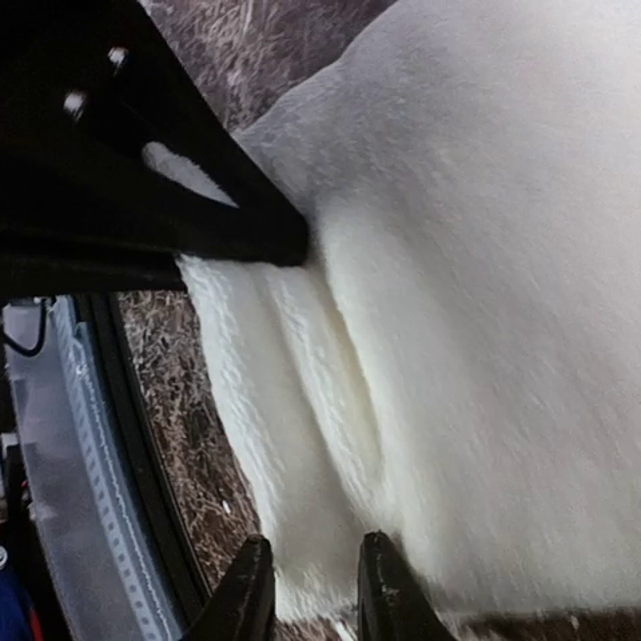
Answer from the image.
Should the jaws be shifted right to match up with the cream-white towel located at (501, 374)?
yes

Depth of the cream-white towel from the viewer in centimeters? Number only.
8

